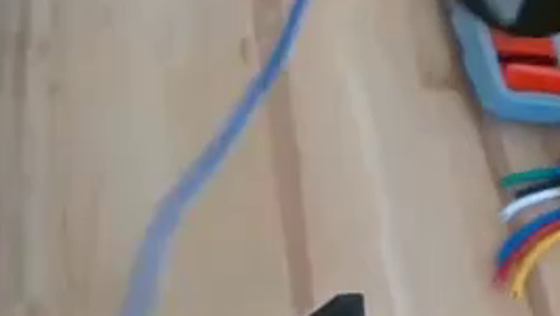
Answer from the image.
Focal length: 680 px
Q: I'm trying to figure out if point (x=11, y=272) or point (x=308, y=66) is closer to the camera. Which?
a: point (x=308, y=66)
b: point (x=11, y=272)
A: b: point (x=11, y=272)
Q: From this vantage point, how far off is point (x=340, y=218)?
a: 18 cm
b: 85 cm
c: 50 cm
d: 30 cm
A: d: 30 cm
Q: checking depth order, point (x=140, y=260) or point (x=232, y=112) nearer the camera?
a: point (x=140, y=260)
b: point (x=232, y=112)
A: a: point (x=140, y=260)
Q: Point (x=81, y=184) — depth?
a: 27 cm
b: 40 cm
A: a: 27 cm
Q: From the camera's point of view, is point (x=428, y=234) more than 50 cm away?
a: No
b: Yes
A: a: No
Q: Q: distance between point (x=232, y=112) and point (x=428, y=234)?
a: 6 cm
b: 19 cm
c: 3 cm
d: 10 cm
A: d: 10 cm
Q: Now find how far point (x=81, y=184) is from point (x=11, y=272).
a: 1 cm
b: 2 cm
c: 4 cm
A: c: 4 cm
